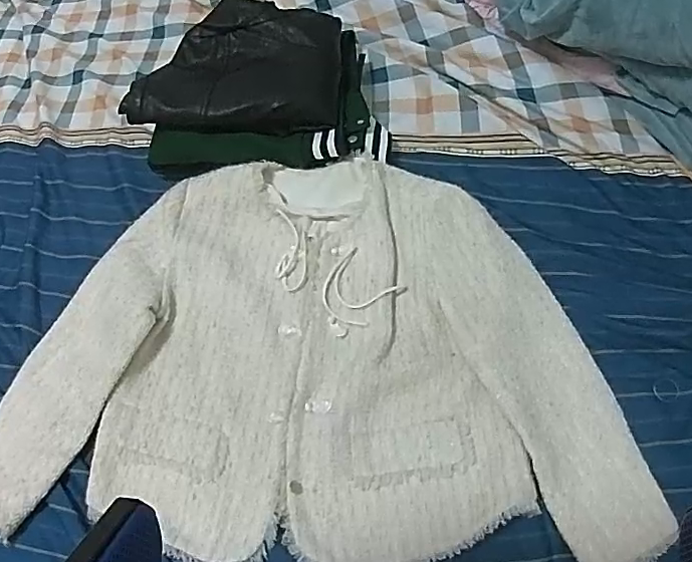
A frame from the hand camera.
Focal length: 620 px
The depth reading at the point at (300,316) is 71.6 centimeters.
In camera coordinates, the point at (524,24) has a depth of 81.9 centimeters.
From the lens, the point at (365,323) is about 70.6 centimeters away.
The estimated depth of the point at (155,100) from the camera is 77.3 centimeters.
